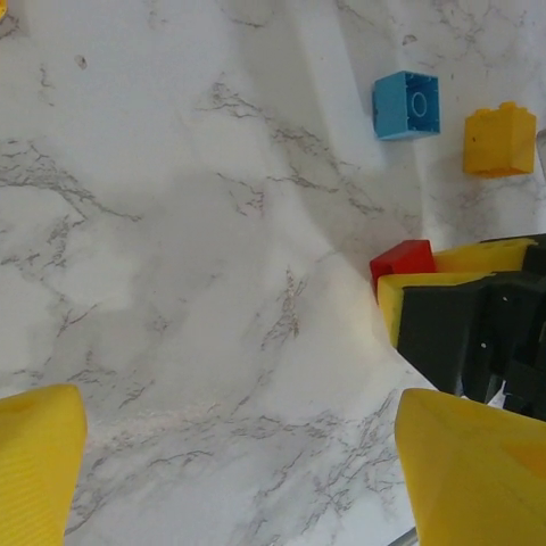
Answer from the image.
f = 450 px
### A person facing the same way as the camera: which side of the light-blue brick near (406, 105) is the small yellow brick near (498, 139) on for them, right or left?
Right.

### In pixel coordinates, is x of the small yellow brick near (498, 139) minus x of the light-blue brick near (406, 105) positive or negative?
Positive.

